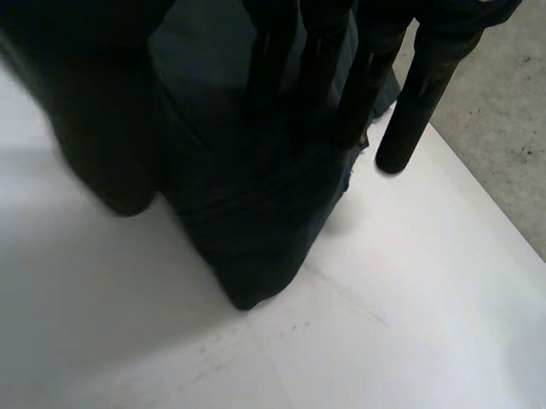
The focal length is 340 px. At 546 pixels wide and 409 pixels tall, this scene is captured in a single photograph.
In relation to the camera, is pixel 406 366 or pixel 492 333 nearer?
pixel 406 366

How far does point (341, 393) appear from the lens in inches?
4.80

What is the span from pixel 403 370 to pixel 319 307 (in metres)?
0.05

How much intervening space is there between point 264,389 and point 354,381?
43 millimetres

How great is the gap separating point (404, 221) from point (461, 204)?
17.3 centimetres

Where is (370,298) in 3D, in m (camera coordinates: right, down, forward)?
(0.050, 0.048, 0.166)

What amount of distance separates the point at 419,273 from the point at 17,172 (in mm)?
211

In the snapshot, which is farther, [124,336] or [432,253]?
[432,253]

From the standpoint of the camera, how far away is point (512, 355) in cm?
22.4

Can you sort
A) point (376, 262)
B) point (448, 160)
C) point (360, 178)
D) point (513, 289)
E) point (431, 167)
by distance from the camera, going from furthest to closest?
1. point (448, 160)
2. point (431, 167)
3. point (513, 289)
4. point (360, 178)
5. point (376, 262)

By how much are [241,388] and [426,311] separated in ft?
0.44

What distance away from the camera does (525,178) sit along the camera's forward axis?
0.50 meters

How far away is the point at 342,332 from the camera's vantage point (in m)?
0.14

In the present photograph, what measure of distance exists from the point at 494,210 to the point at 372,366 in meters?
0.44

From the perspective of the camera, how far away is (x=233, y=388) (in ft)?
0.33

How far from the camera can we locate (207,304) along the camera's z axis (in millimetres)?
111

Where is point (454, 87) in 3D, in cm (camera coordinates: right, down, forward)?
(30.5, -19.0, 55.2)

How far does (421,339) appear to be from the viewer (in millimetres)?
172

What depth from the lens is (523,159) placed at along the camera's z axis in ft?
1.63

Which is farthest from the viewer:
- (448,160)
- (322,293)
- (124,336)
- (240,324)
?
(448,160)

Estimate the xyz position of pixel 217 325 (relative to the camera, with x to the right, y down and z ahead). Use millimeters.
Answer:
(-17, 40, 109)

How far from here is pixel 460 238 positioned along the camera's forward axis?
302mm

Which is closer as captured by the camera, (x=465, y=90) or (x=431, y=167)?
(x=431, y=167)
